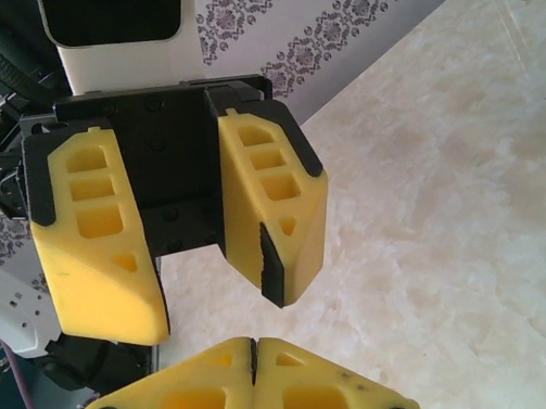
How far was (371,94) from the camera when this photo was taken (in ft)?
2.110

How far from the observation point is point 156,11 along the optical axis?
13.8 cm

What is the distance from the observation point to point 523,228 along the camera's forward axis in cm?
36.2

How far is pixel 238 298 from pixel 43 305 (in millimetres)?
231

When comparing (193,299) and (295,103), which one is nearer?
(193,299)

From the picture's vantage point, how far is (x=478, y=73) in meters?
0.518

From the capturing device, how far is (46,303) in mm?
488

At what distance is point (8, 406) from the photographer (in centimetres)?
64.8

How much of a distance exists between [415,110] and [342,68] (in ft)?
0.775

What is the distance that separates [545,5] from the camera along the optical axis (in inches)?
20.25

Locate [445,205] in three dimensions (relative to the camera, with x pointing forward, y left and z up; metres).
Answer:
(0.428, -0.170, -0.001)

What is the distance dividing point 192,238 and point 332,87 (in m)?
0.641

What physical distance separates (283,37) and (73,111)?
62.0 cm

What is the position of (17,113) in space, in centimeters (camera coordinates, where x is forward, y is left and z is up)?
(22.6, 14.0, 5.0)

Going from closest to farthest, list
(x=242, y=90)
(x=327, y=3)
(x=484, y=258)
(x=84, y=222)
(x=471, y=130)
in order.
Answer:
1. (x=84, y=222)
2. (x=242, y=90)
3. (x=484, y=258)
4. (x=471, y=130)
5. (x=327, y=3)

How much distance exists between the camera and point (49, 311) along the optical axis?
1.601 ft

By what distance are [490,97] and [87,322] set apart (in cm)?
49.6

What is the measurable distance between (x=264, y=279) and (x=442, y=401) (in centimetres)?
26.4

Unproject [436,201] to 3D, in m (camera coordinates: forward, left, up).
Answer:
(0.438, -0.165, 0.003)

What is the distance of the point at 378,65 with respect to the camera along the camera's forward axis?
68.4 centimetres

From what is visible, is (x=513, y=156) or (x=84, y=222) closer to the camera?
(x=84, y=222)

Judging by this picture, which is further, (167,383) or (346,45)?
(346,45)

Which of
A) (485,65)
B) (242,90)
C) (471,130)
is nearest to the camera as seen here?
(242,90)
